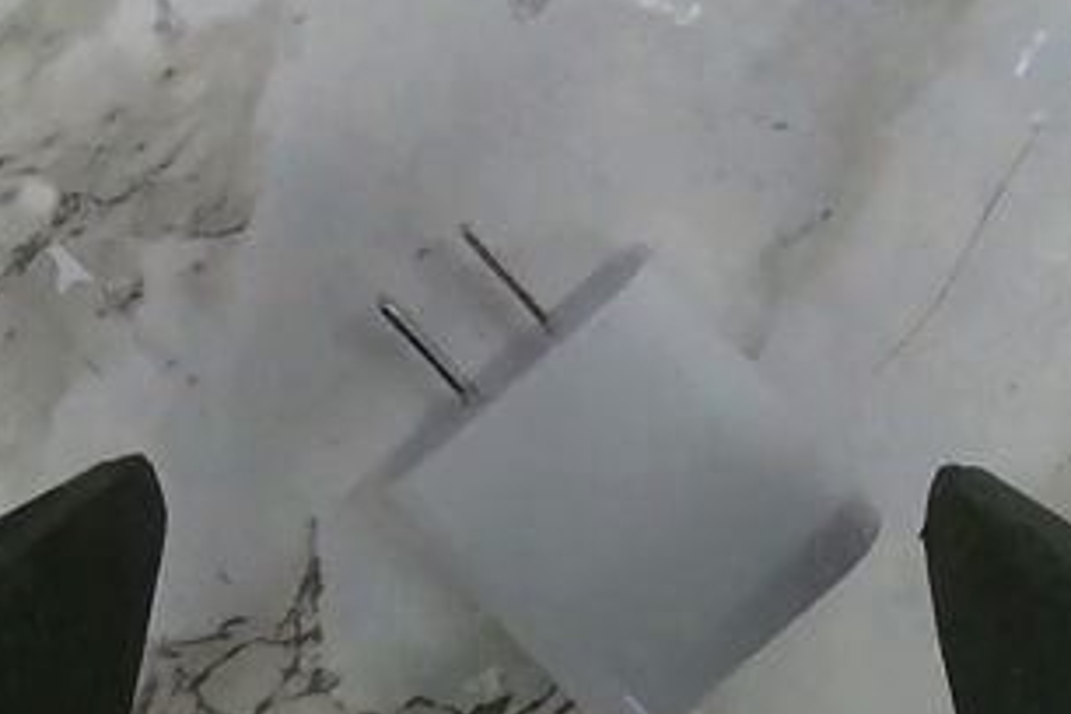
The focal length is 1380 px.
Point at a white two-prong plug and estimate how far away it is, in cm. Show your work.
Pixel: (621, 488)
Opposite edges: (460, 582), (722, 339)
Size in the image = √((722 - 460)² + (582 - 339)²) = 357 px
Physical size ≈ 4.1 cm
Depth = focal length · physical size / size in the image = 1380 · 4.1 / 357 = 15.8 cm
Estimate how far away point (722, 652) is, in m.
0.161
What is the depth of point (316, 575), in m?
0.178
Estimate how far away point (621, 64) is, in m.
0.172
